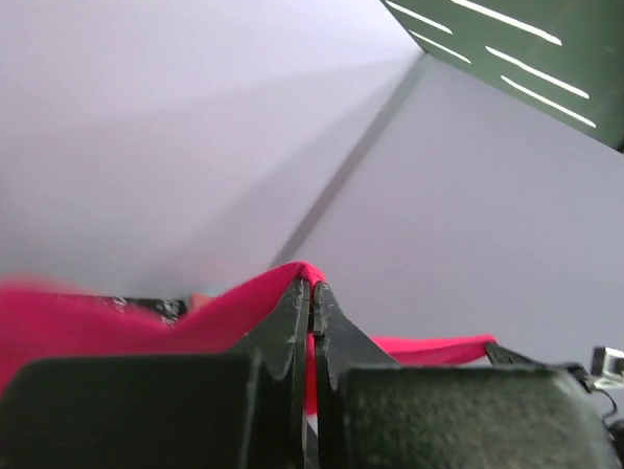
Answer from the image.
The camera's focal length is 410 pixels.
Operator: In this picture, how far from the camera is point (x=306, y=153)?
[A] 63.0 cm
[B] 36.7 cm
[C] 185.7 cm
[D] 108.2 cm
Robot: D
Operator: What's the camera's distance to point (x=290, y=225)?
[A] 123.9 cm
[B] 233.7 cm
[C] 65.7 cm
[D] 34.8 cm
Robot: A
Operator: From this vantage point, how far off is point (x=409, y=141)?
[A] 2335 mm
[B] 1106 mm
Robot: B
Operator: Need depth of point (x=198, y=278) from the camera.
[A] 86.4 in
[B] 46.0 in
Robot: B
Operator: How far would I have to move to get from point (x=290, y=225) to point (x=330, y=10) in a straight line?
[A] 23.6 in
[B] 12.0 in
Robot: A
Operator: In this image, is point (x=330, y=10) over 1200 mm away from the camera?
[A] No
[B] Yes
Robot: A
